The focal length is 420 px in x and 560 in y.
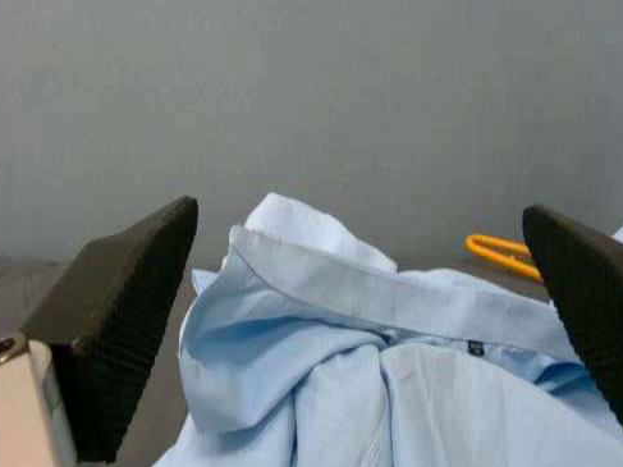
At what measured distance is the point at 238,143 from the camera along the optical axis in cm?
61.0

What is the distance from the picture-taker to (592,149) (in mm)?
654

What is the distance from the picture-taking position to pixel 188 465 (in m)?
0.280

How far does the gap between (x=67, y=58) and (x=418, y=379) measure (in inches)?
21.45

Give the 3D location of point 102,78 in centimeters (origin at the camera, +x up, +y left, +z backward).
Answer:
(15.9, 28.4, -57.0)

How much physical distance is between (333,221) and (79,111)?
0.388 metres

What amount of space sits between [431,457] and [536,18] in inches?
21.39

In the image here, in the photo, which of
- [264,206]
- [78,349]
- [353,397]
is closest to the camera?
[78,349]

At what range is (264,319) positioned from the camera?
0.290 m

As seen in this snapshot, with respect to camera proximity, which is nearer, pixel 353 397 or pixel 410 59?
pixel 353 397

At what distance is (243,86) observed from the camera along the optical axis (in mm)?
588

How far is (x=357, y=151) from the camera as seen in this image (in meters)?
0.626

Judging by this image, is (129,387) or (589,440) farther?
(589,440)

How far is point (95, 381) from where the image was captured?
0.078 metres

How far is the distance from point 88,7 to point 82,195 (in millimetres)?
198

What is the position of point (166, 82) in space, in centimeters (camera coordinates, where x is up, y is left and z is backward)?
(15.7, 20.0, -57.8)

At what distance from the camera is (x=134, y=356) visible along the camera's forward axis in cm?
9.2

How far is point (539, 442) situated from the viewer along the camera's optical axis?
0.278 meters

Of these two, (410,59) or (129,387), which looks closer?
(129,387)

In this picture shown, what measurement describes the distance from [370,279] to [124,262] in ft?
0.848

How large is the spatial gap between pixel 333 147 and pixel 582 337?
536 mm

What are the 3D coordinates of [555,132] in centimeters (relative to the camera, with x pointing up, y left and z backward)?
(12.0, -38.8, -64.1)

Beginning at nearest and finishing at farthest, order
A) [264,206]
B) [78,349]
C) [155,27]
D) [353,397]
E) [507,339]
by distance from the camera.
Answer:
1. [78,349]
2. [353,397]
3. [507,339]
4. [264,206]
5. [155,27]
